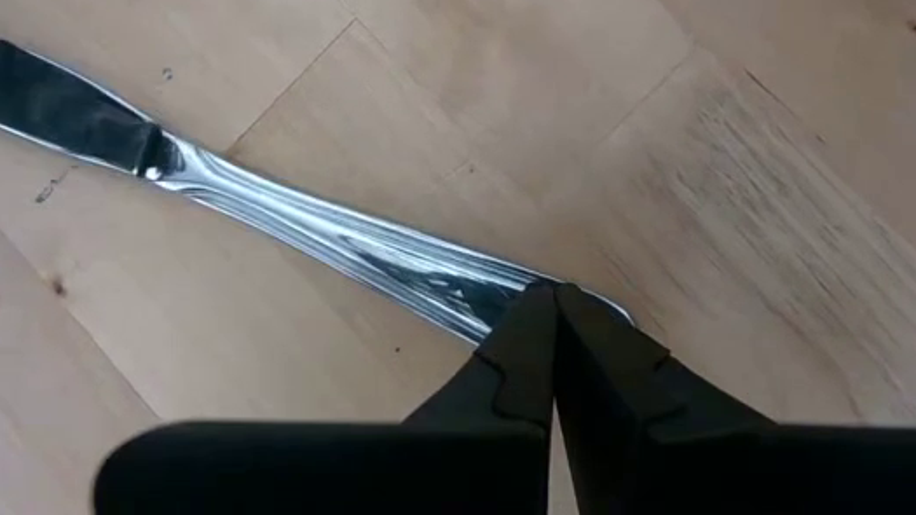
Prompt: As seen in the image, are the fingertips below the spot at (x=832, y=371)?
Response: no

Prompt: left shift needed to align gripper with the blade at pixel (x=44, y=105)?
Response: yes

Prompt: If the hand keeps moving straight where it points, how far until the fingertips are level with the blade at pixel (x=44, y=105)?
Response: around 2.6cm

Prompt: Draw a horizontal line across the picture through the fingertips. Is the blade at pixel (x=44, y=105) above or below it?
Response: above

